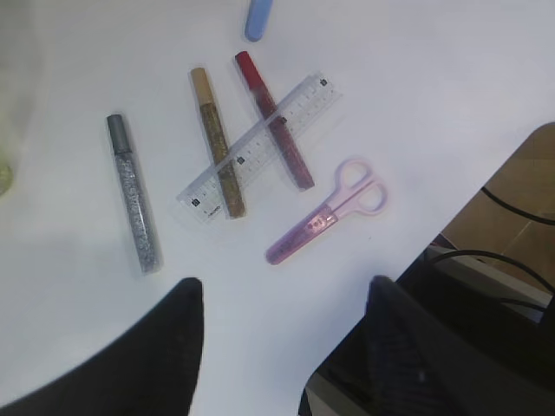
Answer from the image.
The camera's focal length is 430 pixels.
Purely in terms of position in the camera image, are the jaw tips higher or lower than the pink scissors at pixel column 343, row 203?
lower
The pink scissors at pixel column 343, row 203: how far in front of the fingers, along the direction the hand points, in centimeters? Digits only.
23.9
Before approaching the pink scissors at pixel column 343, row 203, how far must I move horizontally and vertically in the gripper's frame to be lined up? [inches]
right by 2.1, then down by 2.6
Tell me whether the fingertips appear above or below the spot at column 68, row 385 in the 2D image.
above
